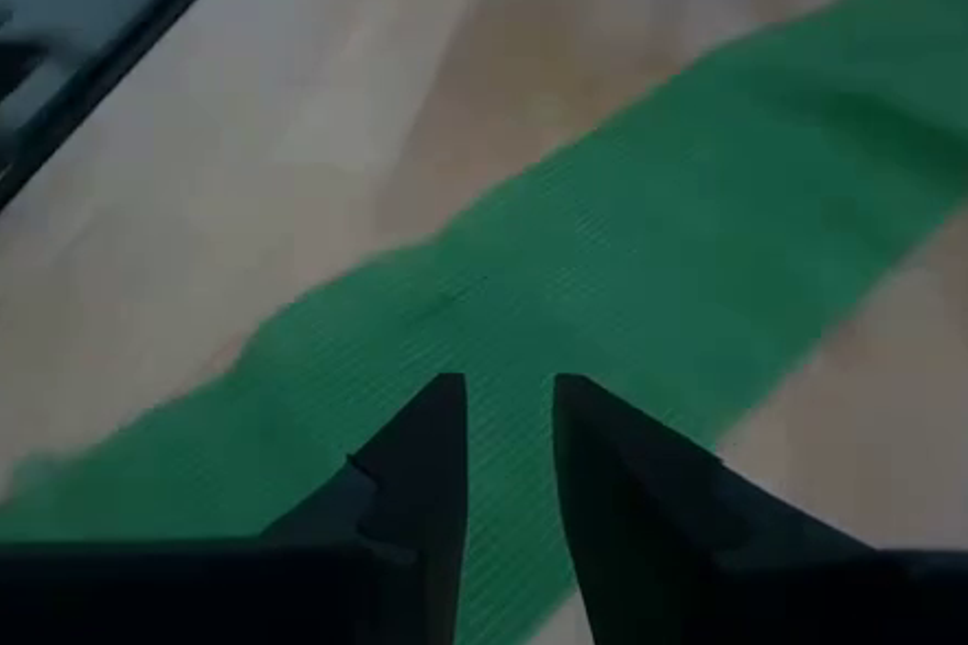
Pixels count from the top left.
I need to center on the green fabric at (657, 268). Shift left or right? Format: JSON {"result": "right"}
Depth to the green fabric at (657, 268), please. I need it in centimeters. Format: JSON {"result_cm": 20.7}
